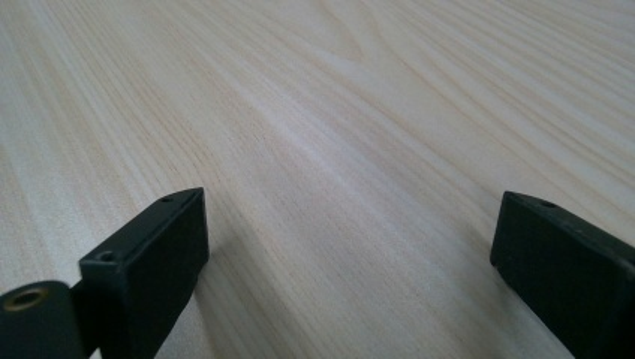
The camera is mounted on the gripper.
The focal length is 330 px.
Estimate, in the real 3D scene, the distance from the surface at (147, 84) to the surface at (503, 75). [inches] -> 5.8in
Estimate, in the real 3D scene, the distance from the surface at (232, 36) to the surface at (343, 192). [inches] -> 3.6in
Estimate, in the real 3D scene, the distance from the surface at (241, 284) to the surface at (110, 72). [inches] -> 4.3in
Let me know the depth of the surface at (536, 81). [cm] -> 13.3cm
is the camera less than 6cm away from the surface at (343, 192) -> no
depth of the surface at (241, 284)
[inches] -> 3.8in
